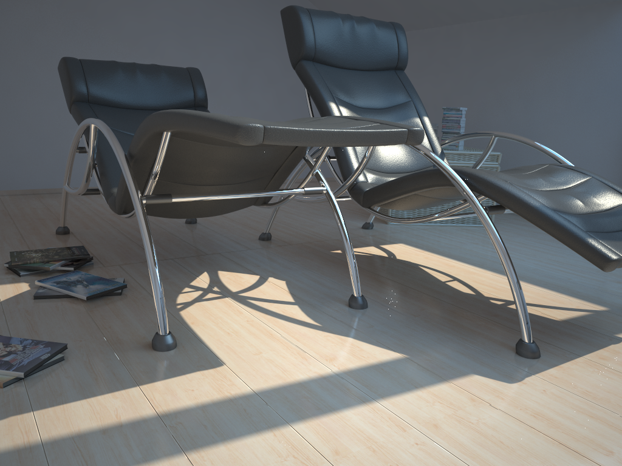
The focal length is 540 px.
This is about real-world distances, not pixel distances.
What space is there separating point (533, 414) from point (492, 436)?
17 cm

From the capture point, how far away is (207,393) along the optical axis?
55.0 inches

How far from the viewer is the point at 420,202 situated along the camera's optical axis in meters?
2.39

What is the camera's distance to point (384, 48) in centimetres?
296

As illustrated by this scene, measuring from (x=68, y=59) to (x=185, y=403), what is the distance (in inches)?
81.8

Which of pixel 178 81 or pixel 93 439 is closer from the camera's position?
pixel 93 439

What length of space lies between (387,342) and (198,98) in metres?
1.87

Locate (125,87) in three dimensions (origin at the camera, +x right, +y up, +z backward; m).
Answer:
(-0.97, 0.76, -2.81)

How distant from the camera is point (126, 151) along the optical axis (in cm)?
248

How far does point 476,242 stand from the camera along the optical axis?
3.24 m

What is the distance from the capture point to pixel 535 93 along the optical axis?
4.02 m

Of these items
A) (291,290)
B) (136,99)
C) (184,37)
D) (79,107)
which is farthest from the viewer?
(184,37)

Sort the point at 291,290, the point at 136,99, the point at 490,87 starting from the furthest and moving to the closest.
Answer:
the point at 490,87
the point at 136,99
the point at 291,290

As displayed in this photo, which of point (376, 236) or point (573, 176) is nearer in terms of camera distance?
point (573, 176)

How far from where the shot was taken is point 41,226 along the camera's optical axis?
3202 mm

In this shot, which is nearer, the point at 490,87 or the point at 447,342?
the point at 447,342

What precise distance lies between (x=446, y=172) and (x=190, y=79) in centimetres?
172

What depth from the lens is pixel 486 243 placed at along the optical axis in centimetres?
324

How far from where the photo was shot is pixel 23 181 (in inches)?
168

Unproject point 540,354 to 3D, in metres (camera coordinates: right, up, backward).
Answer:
(0.73, -0.39, -1.71)

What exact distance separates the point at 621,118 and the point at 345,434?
324 cm

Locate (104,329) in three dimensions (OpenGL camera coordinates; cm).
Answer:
(-68, -32, -177)

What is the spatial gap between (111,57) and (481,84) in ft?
10.00
